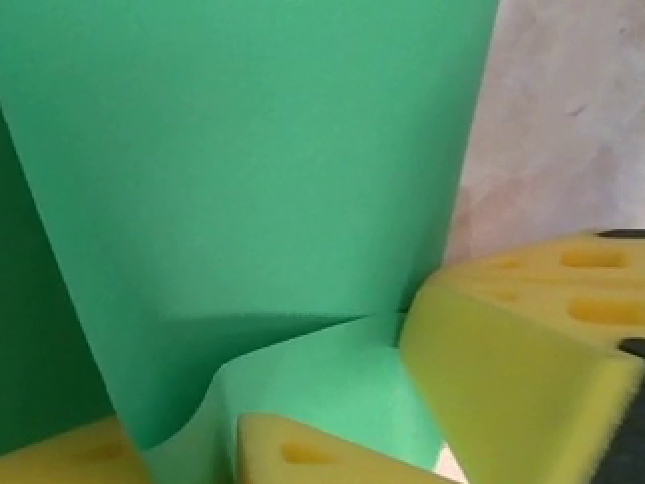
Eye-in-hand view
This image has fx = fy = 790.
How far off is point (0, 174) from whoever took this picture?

Around 7.6 centimetres.

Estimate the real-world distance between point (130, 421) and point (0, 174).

Around 3.7 centimetres.

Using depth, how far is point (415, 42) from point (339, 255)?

Around 3.4 centimetres.

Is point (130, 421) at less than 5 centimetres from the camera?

No.

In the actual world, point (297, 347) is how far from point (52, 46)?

Around 6.1 centimetres.

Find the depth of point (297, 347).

Around 12.0 centimetres.

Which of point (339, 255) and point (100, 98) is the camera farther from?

Point (339, 255).

